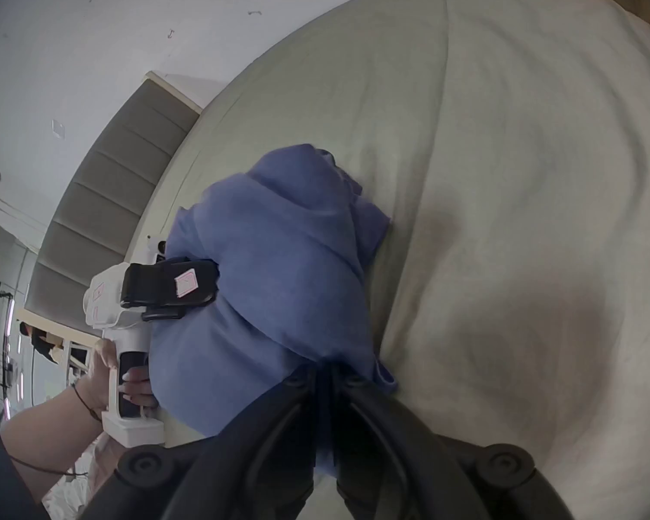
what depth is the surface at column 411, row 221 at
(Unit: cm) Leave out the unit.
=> 11.1
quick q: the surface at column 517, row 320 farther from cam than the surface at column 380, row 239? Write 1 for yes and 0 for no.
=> 0
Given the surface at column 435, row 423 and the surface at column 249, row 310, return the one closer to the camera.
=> surface at column 435, row 423
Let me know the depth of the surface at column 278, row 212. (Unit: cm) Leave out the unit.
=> 11.3
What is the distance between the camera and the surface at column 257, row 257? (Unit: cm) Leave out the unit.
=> 11.8
